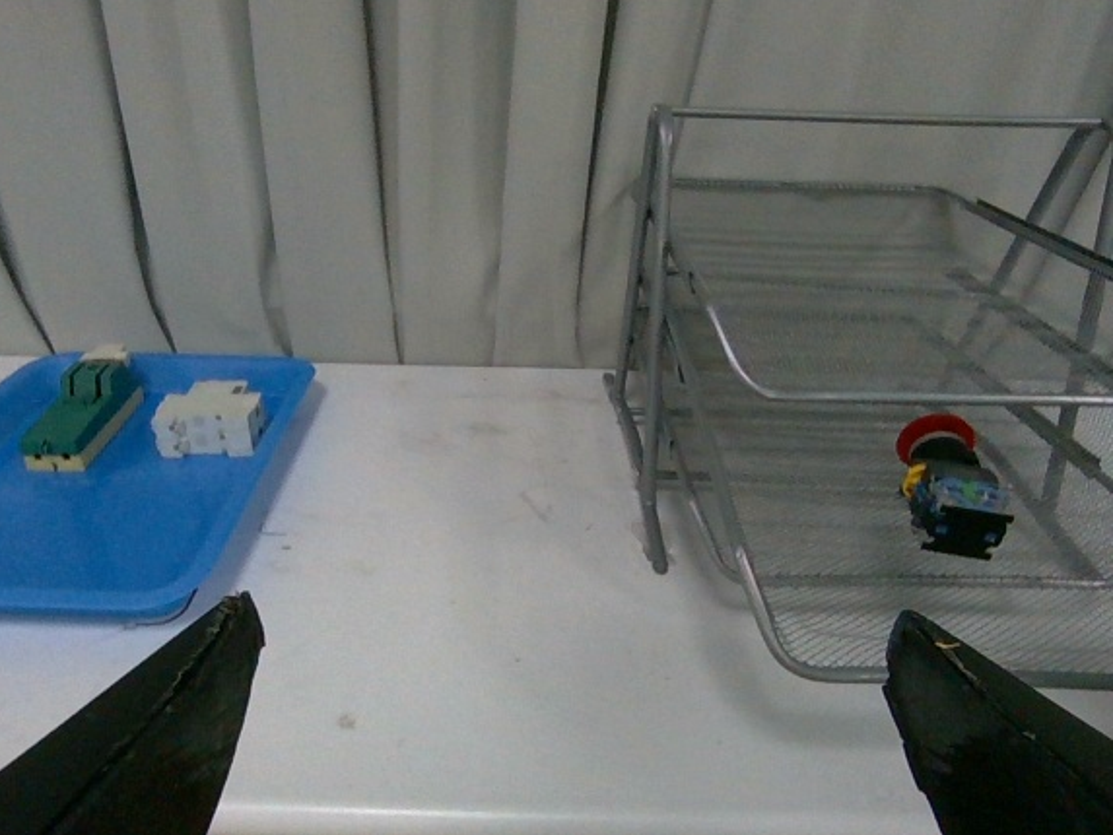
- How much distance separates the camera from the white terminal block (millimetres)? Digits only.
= 593
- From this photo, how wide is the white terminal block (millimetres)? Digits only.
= 83
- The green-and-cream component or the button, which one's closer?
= button
